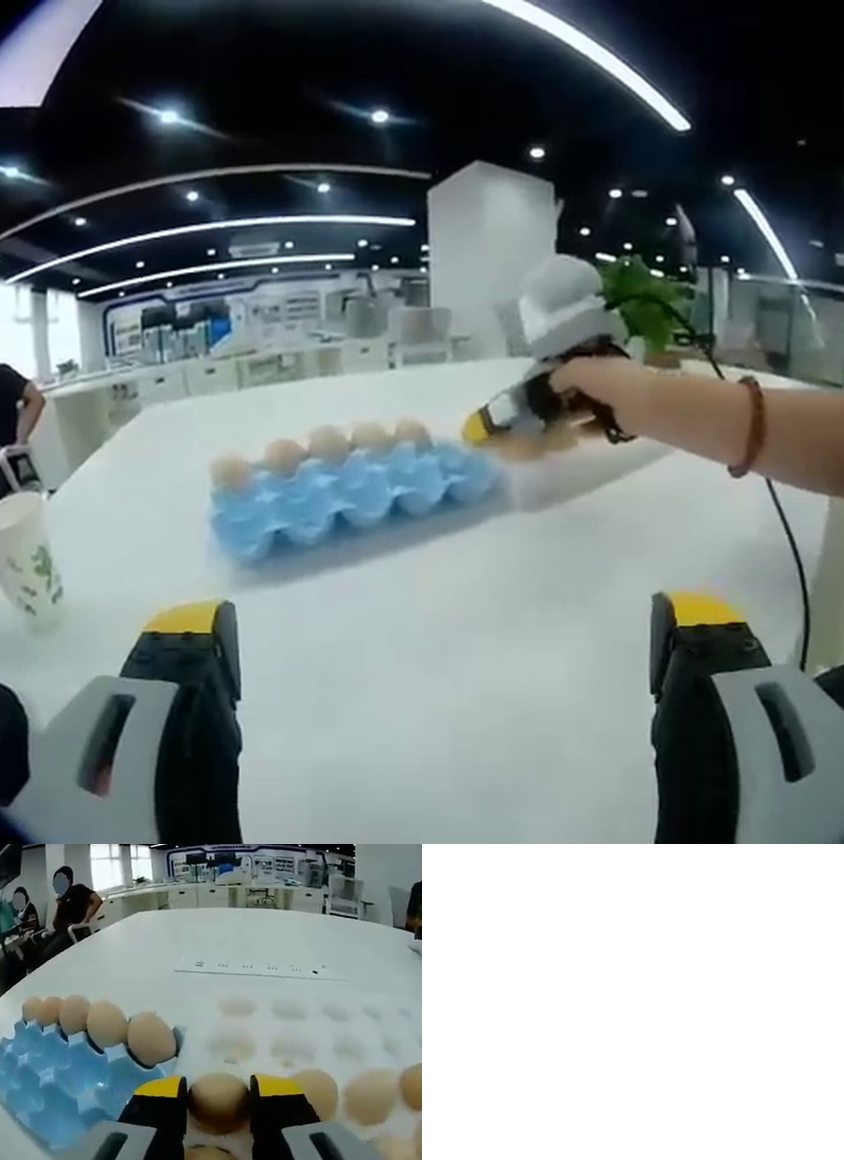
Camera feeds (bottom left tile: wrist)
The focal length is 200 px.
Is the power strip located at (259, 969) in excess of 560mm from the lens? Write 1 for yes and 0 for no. 0
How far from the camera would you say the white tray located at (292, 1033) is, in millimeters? 166
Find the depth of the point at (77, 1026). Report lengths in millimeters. 166
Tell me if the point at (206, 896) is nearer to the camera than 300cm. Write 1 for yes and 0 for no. 1
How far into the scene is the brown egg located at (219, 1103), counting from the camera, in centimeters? 9.3
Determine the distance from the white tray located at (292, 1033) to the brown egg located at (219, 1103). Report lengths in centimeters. 10.1
